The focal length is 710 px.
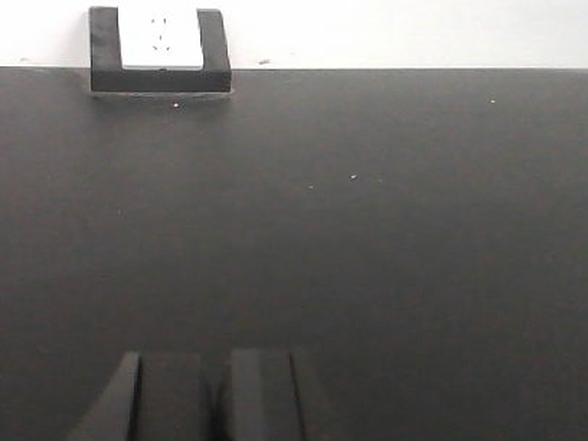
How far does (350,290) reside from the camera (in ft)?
1.452

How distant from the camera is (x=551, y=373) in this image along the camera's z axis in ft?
1.289

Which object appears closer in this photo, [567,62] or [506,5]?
[506,5]

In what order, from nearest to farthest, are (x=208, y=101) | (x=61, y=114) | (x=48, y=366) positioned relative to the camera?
(x=48, y=366) < (x=61, y=114) < (x=208, y=101)

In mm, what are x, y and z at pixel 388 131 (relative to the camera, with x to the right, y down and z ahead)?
(90, -85, 696)

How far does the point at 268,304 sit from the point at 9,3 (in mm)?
505

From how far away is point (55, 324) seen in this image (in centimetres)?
37.8

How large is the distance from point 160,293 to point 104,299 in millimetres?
33

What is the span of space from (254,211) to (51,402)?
234 mm

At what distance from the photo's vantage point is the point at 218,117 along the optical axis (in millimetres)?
689

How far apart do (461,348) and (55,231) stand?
0.267 m

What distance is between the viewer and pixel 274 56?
84.3 cm

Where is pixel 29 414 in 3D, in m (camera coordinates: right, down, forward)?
(-0.122, 0.090, 0.317)

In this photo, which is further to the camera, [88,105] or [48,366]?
[88,105]

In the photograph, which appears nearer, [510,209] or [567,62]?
[510,209]

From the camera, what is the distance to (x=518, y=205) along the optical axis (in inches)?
22.82

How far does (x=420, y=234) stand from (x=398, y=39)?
1.393 ft

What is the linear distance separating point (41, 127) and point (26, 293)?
26.6 cm

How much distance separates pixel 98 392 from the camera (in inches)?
13.25

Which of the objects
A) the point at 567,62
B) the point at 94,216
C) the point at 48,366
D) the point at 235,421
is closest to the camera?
the point at 235,421

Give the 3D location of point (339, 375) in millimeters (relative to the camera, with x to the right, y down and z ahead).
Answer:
(23, 80, 370)

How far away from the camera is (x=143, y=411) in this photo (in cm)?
9.9

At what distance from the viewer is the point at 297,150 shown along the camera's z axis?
0.634 metres
